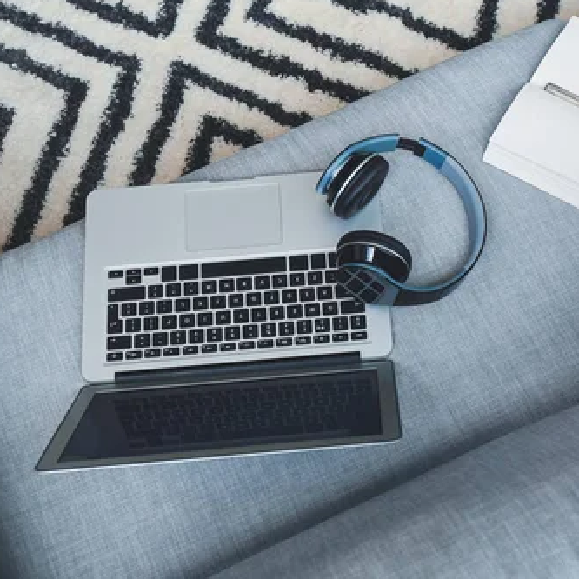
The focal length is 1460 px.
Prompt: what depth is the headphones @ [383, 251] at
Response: 1.45 metres.

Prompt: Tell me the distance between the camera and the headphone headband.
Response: 1.56 metres.

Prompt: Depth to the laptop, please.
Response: 1.51 metres.

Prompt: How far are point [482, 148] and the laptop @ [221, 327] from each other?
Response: 0.34 metres.

